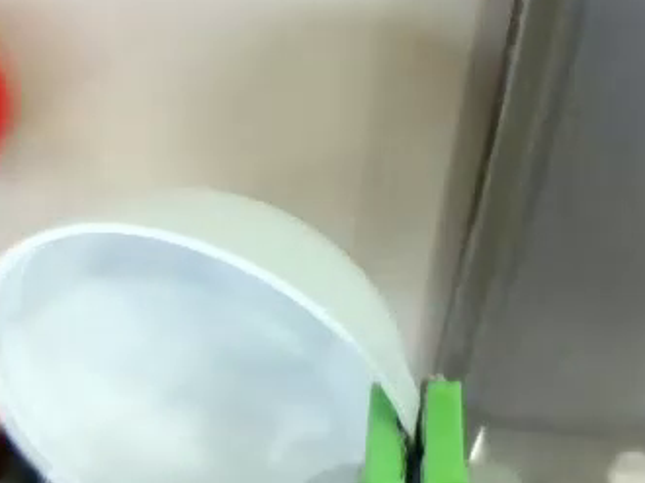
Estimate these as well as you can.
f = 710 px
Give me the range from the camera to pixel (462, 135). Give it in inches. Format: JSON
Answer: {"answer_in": 9.2}
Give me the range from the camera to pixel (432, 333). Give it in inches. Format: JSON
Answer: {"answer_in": 11.5}
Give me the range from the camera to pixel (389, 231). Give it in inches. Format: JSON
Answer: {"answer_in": 10.4}
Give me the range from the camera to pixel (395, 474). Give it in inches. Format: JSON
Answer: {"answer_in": 4.5}
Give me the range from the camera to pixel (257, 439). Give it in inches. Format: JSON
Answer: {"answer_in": 7.2}
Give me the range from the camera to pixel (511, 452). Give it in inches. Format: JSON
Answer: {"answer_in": 12.8}
